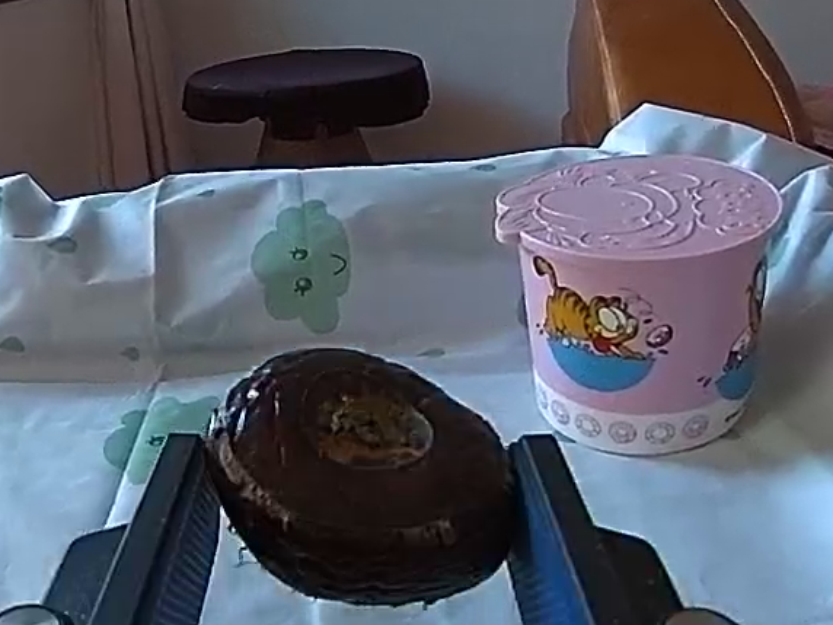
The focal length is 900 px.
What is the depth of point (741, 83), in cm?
116.7
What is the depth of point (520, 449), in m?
0.112
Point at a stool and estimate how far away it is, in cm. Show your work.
Pixel: (306, 89)
Endpoints: (184, 112), (428, 104)
Span in pixels = √((428 − 184)² + (112 − 104)²) = 244 px
Physical span ≈ 59.1 cm
Distance from the camera = focal length × physical span ÷ span in pixels = 900 × 59.1 ÷ 244 = 218.0 cm
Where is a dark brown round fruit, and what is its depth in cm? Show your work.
Pixel: (361, 475)
Endpoints: (207, 477), (511, 477)
Span in pixels = 511 − 207 = 304 px
Physical span ≈ 3.8 cm
Distance from the camera = focal length × physical span ÷ span in pixels = 900 × 3.8 ÷ 304 = 11.2 cm
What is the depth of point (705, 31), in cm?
126.2
